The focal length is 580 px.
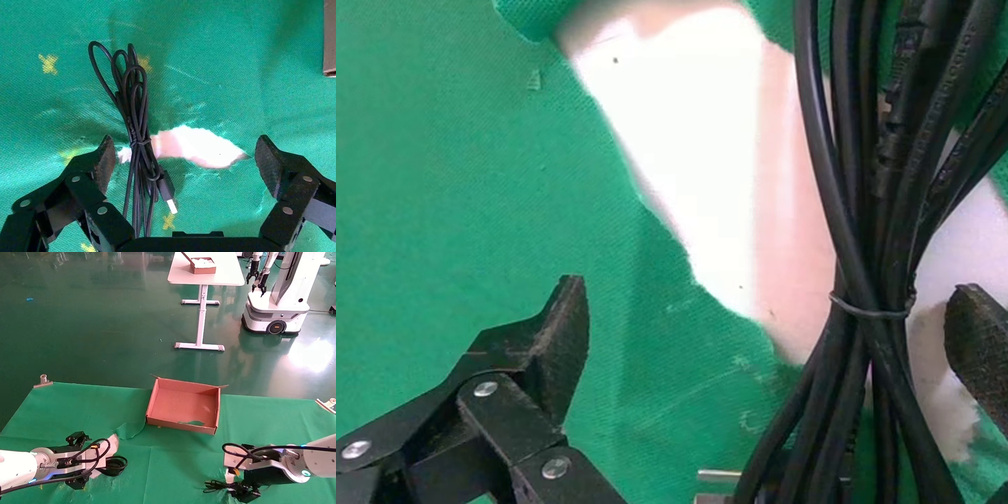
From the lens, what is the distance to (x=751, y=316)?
0.179m

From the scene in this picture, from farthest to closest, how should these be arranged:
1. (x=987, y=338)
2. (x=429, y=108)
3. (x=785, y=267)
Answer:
(x=429, y=108), (x=785, y=267), (x=987, y=338)

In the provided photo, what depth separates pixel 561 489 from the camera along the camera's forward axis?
0.083m

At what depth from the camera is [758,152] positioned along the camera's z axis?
0.533ft

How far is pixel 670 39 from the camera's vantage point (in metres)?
0.169

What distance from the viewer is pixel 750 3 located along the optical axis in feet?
0.496

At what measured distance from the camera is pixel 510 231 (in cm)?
23.1

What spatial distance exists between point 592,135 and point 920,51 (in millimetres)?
111

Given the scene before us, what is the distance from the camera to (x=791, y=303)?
6.68 inches

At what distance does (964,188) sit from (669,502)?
6.34 inches

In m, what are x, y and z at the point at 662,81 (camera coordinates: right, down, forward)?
(-0.002, -0.051, 0.174)

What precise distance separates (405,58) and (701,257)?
146 millimetres

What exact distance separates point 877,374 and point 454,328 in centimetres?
20.2

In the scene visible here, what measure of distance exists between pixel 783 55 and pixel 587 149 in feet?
0.251

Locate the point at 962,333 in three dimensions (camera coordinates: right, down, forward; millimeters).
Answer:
(71, 20, 134)

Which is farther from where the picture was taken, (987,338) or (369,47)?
(369,47)

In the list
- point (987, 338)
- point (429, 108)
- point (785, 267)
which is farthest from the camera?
point (429, 108)

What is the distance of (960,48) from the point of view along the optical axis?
4.36 inches

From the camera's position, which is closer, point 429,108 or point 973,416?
point 973,416

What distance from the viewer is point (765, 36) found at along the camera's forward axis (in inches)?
5.97

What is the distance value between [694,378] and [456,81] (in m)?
0.140

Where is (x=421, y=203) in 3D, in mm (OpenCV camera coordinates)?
(-107, -21, 260)

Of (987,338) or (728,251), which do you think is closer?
(987,338)
